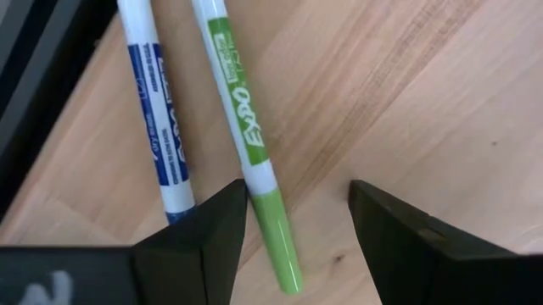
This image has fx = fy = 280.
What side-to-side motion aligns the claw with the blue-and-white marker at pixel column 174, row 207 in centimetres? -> 4.7 cm left
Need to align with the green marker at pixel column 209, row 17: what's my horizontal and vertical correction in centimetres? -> 3.0 cm left, 6.6 cm up
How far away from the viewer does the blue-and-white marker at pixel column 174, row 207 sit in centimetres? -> 10.3 cm
